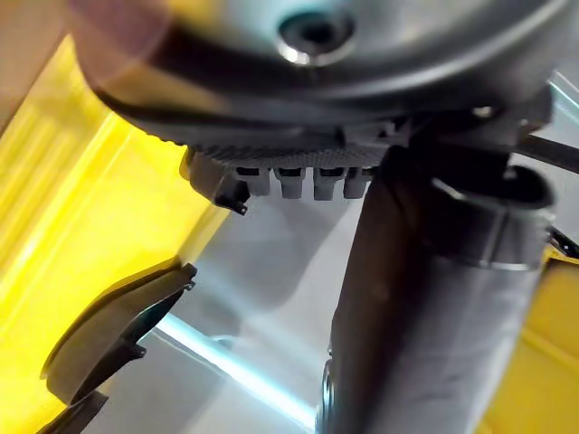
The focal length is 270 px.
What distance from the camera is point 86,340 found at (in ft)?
0.879

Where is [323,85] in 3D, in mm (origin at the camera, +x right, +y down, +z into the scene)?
(3, -24, 44)

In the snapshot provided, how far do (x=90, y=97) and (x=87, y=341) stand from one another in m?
0.242

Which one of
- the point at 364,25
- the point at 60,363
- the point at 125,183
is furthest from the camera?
the point at 60,363

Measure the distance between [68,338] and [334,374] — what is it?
313mm

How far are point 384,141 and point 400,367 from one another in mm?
46

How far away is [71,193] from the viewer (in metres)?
0.152

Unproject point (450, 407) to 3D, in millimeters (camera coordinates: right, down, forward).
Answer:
(29, 34, 53)

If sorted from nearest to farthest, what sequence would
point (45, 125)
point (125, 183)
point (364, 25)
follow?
point (364, 25) → point (45, 125) → point (125, 183)

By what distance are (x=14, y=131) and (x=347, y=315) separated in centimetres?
19.5

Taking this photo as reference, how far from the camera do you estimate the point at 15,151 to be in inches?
5.55

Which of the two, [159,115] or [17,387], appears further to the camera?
[17,387]

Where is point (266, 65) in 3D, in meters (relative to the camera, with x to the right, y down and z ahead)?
(-0.006, -0.027, 0.043)

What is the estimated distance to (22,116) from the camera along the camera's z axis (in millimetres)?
139

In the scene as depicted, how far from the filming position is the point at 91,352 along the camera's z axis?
26.8 centimetres

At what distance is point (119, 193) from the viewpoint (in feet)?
0.641

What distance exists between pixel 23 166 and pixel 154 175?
8.5 cm

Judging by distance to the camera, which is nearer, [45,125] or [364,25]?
[364,25]

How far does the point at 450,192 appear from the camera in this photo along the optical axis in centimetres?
4.3

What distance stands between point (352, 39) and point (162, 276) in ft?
1.376

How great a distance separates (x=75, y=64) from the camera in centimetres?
13.8

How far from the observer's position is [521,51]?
1.61 inches
